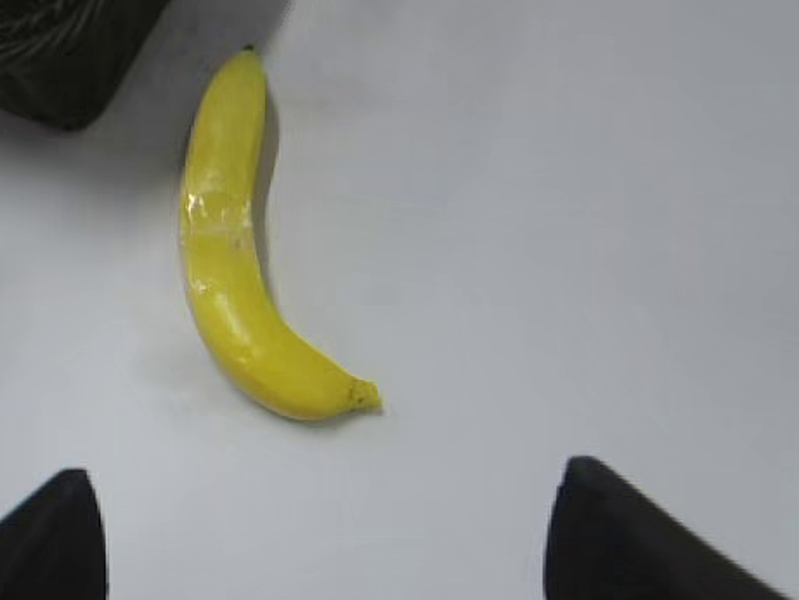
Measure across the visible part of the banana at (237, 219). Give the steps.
Physical size ≈ 14.8 cm
Endpoints: (199, 110), (308, 418)
Apparent size = √((308 - 199)² + (418 - 110)²) = 327 px
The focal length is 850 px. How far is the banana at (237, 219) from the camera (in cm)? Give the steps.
Depth = focal length × physical size / apparent size = 850 × 14.8 / 327 = 38.5 cm
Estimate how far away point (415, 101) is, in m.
0.421
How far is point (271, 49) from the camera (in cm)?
42.6
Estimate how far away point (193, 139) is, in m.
0.384
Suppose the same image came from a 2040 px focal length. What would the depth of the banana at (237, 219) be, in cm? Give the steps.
Depth = focal length × physical size / apparent size = 2040 × 14.8 / 327 = 92.3 cm
